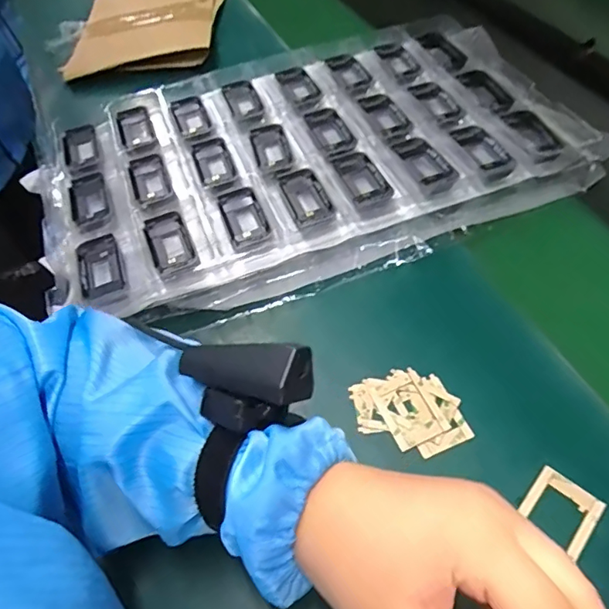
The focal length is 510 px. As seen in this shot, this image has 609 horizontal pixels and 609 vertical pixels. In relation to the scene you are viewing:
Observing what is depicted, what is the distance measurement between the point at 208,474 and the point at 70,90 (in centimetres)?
61.4

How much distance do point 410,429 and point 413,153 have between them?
265 millimetres

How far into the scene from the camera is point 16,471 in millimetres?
251

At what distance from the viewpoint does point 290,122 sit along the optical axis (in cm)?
53.1

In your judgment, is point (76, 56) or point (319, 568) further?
point (76, 56)

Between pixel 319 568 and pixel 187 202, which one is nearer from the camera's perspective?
pixel 319 568

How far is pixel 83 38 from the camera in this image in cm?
74.0

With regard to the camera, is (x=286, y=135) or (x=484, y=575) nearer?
(x=484, y=575)

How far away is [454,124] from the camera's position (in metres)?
0.50

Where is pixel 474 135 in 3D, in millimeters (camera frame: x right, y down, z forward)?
(169, -167, 495)

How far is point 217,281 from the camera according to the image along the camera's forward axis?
1.416 ft

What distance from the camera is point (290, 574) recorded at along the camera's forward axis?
0.24 m

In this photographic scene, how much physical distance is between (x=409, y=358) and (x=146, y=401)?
0.22m

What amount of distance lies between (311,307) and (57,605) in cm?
27.9

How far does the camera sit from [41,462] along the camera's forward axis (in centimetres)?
26.5

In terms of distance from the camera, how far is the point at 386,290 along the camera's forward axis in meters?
0.44

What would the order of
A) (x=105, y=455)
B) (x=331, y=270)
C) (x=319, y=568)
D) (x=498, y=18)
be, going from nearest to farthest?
(x=319, y=568) < (x=105, y=455) < (x=331, y=270) < (x=498, y=18)

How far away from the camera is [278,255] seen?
43.5 cm

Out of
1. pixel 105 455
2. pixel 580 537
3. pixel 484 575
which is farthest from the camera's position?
pixel 580 537

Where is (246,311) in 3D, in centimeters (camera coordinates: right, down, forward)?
(-5.1, 0.6, 44.1)

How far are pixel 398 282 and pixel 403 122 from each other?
183mm

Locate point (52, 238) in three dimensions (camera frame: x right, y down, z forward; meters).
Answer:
(-0.224, -0.059, 0.454)

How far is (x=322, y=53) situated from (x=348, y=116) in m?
0.12
